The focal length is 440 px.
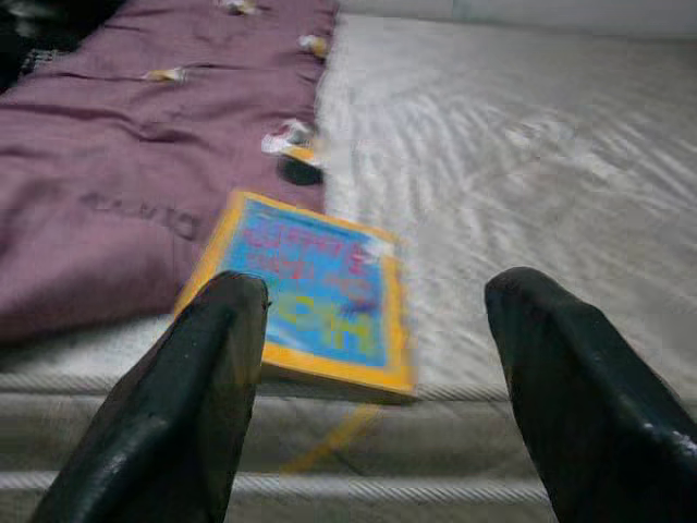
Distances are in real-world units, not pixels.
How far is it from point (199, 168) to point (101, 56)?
1.480ft

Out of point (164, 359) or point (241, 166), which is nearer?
point (164, 359)

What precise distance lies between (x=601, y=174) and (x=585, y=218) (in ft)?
0.428

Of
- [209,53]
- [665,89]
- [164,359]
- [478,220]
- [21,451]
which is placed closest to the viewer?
[164,359]

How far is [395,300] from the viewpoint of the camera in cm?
36.4

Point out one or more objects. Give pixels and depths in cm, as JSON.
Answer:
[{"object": "book", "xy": [317, 288], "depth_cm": 34.5}]

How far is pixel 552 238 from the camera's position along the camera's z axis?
18.25 inches

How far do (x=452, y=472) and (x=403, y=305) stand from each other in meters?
0.126

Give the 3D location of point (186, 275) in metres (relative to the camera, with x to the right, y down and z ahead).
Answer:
(-0.123, 0.014, 0.333)

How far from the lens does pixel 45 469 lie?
289mm

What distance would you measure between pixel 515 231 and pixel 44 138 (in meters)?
0.524

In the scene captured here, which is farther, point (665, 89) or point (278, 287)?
point (665, 89)

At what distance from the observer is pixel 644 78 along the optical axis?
0.993m

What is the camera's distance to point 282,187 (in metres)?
0.463

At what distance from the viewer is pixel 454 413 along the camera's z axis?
0.990 feet

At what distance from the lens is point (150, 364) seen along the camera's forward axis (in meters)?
0.062

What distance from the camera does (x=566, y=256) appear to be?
0.439 metres

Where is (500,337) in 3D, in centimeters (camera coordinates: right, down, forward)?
(3.4, 1.8, 9.9)
